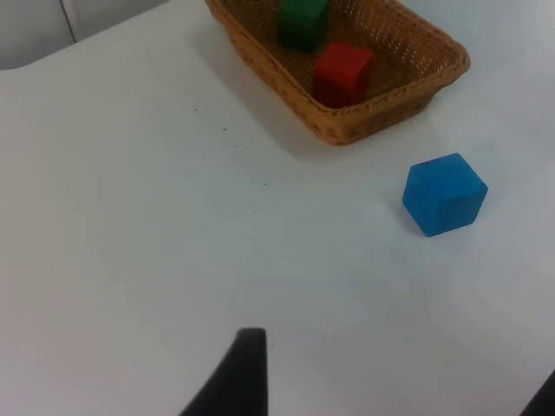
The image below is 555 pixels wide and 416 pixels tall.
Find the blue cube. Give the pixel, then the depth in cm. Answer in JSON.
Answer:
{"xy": [444, 194], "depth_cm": 46.3}

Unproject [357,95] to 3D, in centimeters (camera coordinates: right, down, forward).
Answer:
(8.4, -13.3, 58.4)

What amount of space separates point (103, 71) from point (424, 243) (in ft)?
1.46

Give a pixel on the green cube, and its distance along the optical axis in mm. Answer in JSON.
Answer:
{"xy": [302, 22], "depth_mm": 632}

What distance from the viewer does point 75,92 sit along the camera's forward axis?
0.64m

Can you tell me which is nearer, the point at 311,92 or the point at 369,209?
the point at 369,209

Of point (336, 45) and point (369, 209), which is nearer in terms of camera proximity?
point (369, 209)

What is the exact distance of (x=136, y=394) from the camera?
1.324 ft

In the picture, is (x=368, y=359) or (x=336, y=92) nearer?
(x=368, y=359)

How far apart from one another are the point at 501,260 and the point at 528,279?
2.7 centimetres

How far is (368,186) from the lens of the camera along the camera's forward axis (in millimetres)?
536

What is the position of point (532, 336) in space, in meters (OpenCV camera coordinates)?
(0.202, 0.096, 0.430)

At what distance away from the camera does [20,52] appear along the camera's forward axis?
0.69 m

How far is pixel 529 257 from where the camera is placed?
1.571 ft

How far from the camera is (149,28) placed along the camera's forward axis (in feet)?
2.39

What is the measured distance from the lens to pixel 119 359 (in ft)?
1.38

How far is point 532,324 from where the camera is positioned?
436 millimetres

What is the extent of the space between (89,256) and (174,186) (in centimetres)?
10.8

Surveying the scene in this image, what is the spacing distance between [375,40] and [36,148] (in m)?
0.42

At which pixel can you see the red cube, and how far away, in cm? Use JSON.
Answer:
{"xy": [342, 73], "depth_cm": 55.6}
